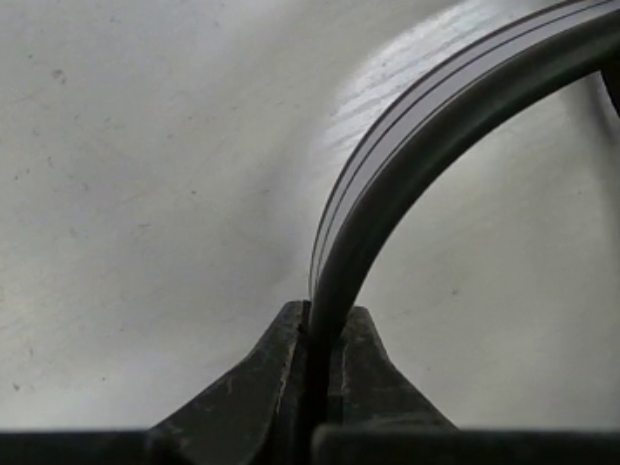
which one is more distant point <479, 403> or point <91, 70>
Point <479, 403>.
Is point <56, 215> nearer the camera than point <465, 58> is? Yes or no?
No.
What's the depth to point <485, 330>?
19.1cm.
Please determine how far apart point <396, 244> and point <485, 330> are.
3.9cm.
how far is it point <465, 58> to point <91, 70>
8.2cm.
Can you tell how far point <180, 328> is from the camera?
17.9cm.
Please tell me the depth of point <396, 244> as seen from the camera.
17.6cm.
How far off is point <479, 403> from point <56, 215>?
12.9cm.
